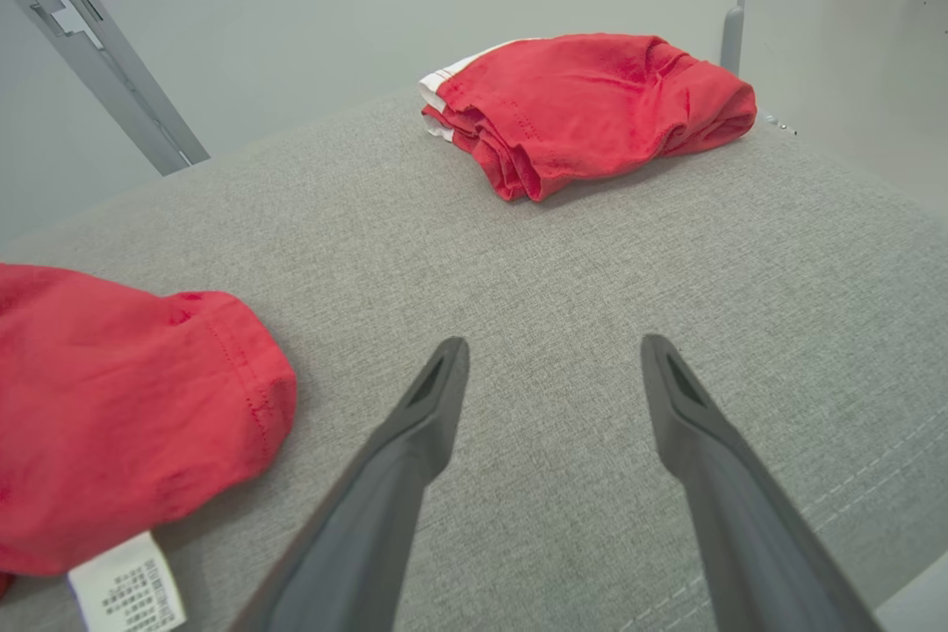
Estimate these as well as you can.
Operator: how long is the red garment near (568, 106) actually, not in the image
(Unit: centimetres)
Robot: Approx. 17 centimetres.
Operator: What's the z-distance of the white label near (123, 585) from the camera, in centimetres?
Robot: Approx. 13 centimetres.
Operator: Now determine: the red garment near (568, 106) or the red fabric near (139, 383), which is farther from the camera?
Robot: The red garment.
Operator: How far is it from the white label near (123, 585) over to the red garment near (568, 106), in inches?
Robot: Approx. 11 inches.
